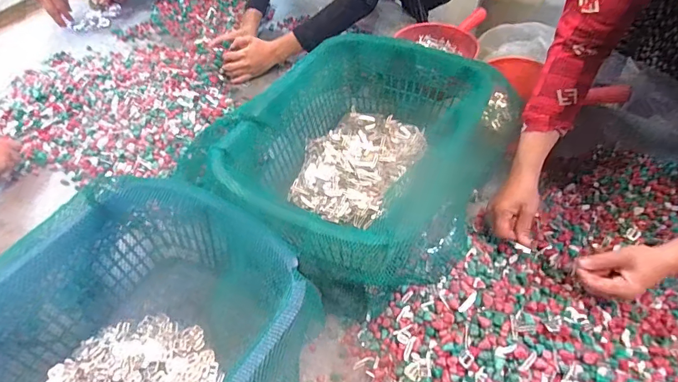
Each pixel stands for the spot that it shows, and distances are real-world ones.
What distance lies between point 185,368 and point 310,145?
445mm

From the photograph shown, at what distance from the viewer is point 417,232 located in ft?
2.394

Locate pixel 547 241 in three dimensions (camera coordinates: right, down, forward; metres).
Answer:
(0.351, 0.084, 0.705)

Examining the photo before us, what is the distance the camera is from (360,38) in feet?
2.750

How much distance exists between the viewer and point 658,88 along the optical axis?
783mm

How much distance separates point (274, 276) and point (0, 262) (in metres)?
0.337

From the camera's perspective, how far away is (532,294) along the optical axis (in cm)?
61.4

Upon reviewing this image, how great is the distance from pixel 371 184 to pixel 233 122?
272 millimetres

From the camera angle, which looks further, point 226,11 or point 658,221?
point 226,11

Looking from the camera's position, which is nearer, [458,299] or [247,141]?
[458,299]

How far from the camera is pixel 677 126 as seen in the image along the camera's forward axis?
0.811 meters

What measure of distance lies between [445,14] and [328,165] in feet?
2.547

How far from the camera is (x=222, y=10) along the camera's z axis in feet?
3.994

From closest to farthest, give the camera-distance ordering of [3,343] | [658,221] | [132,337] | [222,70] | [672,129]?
1. [3,343]
2. [132,337]
3. [658,221]
4. [672,129]
5. [222,70]

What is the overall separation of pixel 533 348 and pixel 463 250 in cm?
18.2

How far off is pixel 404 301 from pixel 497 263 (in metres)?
0.164

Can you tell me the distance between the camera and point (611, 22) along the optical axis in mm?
593

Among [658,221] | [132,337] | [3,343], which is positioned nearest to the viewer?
[3,343]

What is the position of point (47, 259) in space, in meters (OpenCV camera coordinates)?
(-0.385, 0.090, 0.553)

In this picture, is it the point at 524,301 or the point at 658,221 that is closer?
the point at 524,301

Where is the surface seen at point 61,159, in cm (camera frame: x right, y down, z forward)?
(-57.2, -6.6, 86.3)

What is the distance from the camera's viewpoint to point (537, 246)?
70.0cm

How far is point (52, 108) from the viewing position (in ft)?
3.064
